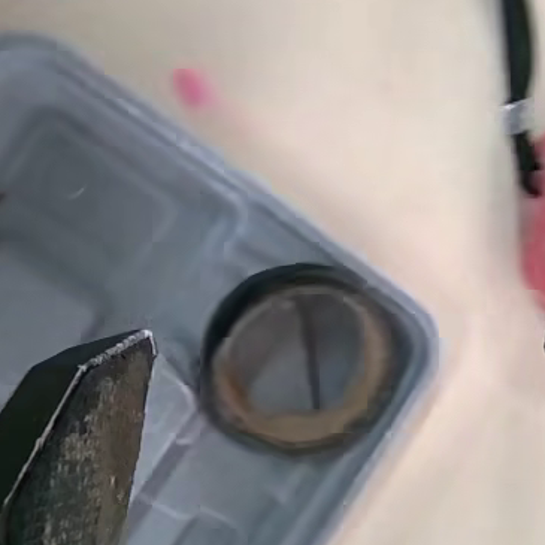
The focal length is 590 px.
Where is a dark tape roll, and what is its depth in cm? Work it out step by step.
Location: (281, 290)
Opposite edges: (202, 358), (396, 358)
Apparent size = 396 - 202 = 194 px
True size ≈ 4.5 cm
Depth = focal length · true size / apparent size = 590 · 4.5 / 194 = 13.7 cm
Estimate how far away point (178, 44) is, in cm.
12.8
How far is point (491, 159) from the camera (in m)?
0.151
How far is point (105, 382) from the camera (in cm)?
7.9
